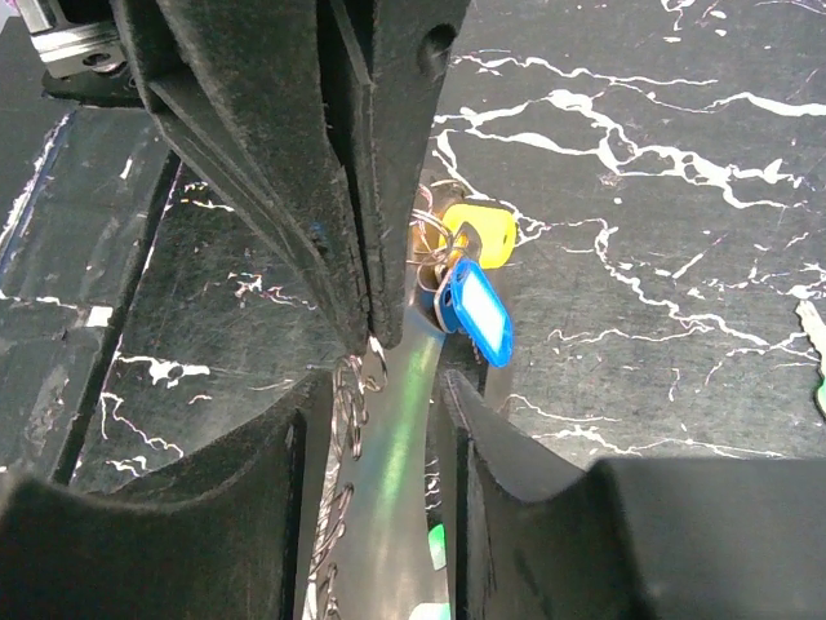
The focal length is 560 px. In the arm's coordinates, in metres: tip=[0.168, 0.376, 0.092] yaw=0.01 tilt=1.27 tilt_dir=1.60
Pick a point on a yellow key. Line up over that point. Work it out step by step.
Yellow key: pixel (491, 220)
Going straight down, the gripper lands at: (403, 433)
Error right in the picture ~ 0.038 m
Error up in the picture ~ 0.083 m
Picture right, in the arm's axes = (cos(yaw), sin(yaw)) = (cos(0.01), sin(0.01)) = (1.000, 0.010)
Picture up, in the arm's axes = (-sin(yaw), cos(yaw)) = (-0.010, 1.000)
Move = error right * picture right + error up * picture up = 0.038 * (1.000, 0.010) + 0.083 * (-0.010, 1.000) = (0.037, 0.083) m
Target = tip + move = (0.168, 0.376) + (0.037, 0.083) = (0.205, 0.459) m
Length of the move = sqrt(0.037**2 + 0.083**2) = 0.091 m
Lined up before moving (within 0.02 m)? 0.091 >= 0.02, so no
